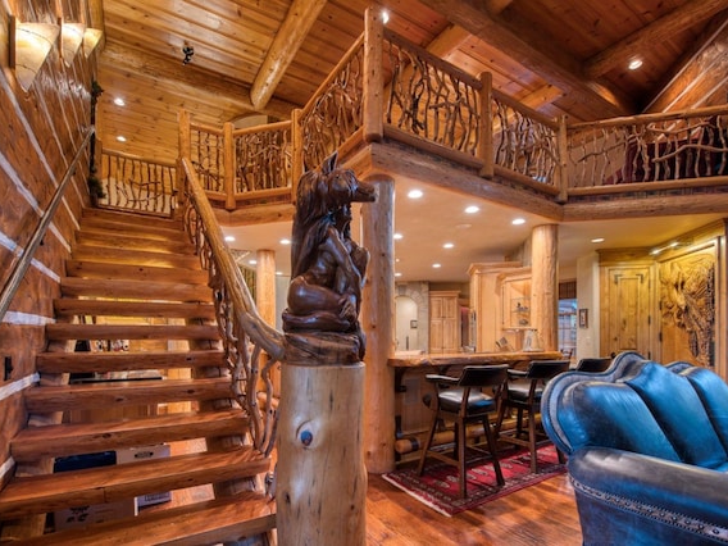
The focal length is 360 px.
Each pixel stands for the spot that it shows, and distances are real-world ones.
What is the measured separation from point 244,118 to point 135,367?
5.58 meters

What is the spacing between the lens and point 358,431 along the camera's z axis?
120 cm

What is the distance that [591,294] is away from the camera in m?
6.20

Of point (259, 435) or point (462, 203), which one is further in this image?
point (462, 203)

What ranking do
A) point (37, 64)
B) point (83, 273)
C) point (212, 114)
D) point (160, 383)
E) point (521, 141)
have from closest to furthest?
point (37, 64) → point (160, 383) → point (83, 273) → point (521, 141) → point (212, 114)

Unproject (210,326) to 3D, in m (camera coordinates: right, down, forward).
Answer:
(-1.14, 0.39, 2.60)

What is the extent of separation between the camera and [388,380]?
3157 millimetres

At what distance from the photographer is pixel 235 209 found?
4597 mm

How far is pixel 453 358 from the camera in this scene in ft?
11.1

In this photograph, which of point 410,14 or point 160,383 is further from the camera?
point 410,14

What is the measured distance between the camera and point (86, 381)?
259cm

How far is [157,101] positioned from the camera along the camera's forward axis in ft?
19.6

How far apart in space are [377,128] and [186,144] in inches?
114

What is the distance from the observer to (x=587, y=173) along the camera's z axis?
255 inches

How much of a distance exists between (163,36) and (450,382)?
19.2ft

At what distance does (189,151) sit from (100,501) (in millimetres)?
4129

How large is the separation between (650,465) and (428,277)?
8323 millimetres

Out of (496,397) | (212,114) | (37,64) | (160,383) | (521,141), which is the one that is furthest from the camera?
(212,114)

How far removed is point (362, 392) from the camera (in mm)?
1201

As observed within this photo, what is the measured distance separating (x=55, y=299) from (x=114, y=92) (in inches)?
203

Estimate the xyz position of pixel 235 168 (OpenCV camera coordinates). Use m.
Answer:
(-1.73, -1.40, 4.73)

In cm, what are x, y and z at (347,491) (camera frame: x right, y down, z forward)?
(-5, 71, 116)

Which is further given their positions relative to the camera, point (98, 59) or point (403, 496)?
point (98, 59)
